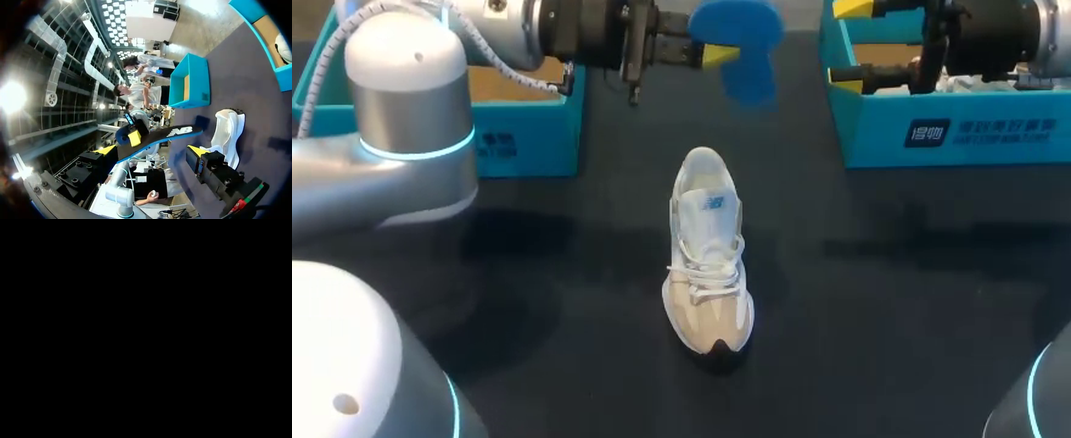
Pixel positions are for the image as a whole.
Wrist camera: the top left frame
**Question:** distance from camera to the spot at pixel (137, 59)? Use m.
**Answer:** roughly 1.311m

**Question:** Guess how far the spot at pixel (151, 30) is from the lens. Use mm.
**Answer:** roughly 4209mm

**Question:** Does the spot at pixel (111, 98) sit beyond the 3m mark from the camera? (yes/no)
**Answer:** yes

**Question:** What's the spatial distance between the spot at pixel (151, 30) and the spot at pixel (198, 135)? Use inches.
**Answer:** roughly 244.6in

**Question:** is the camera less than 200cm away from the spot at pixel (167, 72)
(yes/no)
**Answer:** yes

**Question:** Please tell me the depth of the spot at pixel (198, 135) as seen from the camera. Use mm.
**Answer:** roughly 542mm

